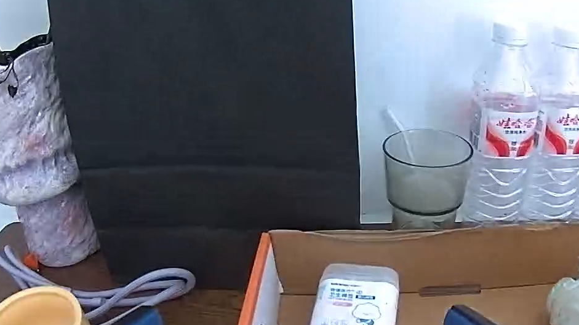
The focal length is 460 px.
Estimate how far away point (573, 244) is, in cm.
36.7
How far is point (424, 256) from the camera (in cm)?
38.5
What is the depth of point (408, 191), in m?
0.414
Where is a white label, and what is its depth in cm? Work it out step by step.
Position in the image: (349, 306)
Edges: (315, 303), (395, 313)
Apparent span = sqrt((395 - 315)**2 + (313 - 303)**2) = 81 px
True span ~ 6.2 cm
Distance from the camera = focal length * true span / apparent span = 460 * 6.2 / 81 = 35.2 cm
